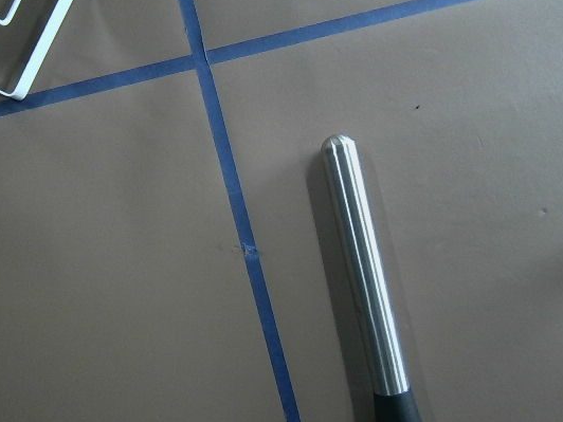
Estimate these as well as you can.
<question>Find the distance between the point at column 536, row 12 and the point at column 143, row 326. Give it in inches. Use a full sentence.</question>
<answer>Measured point to point, the point at column 536, row 12 and the point at column 143, row 326 are 13.6 inches apart.</answer>
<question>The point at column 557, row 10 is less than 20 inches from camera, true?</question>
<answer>yes</answer>
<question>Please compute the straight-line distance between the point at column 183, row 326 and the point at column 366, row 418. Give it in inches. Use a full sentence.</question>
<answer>Between the point at column 183, row 326 and the point at column 366, row 418, the distance is 5.6 inches.</answer>
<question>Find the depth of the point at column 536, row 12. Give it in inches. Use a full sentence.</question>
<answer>The camera depth at the point at column 536, row 12 is 13.5 inches.</answer>
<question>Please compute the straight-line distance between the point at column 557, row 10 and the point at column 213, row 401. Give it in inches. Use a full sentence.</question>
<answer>The point at column 213, row 401 lies at a distance from the point at column 557, row 10 of about 14.1 inches.</answer>
